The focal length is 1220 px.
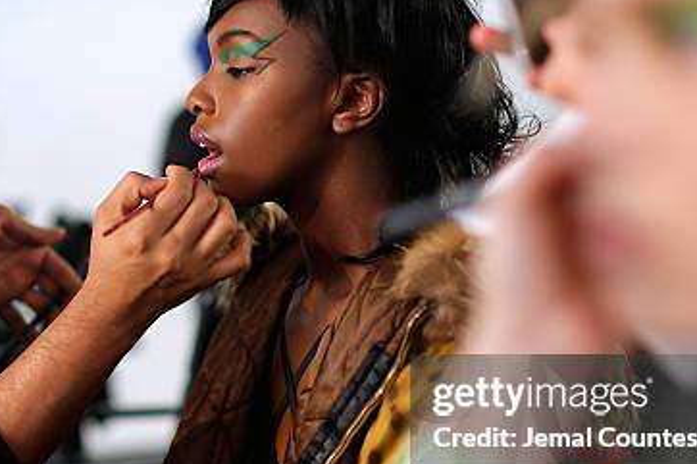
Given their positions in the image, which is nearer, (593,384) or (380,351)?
(593,384)

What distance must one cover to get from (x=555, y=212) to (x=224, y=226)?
2.06 feet

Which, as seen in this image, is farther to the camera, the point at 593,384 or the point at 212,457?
the point at 212,457

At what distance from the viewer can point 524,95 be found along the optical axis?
0.81 meters

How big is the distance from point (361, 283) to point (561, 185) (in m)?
0.67

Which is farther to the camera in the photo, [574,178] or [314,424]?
[314,424]

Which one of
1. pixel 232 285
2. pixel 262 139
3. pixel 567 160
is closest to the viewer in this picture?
pixel 567 160

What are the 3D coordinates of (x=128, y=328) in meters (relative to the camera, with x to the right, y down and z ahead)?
(-0.19, 0.09, 1.07)

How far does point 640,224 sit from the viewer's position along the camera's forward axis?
53 cm

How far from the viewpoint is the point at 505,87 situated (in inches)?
49.8

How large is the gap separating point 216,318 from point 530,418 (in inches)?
43.2

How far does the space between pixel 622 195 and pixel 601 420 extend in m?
0.19

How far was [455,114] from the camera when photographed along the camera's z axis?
1306 millimetres

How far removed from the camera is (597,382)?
631 mm

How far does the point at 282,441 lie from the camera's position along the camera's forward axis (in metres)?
1.26

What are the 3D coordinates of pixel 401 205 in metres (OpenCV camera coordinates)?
(0.05, -0.03, 1.27)

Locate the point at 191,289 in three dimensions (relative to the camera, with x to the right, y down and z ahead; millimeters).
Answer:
(-144, 53, 1118)

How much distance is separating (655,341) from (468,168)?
2.32 ft

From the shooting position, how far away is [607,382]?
25.3 inches

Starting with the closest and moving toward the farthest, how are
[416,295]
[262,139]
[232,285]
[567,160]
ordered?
[567,160]
[416,295]
[262,139]
[232,285]

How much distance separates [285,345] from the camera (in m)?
1.32

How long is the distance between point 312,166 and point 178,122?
2.03ft

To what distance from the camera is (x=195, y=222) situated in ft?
3.69
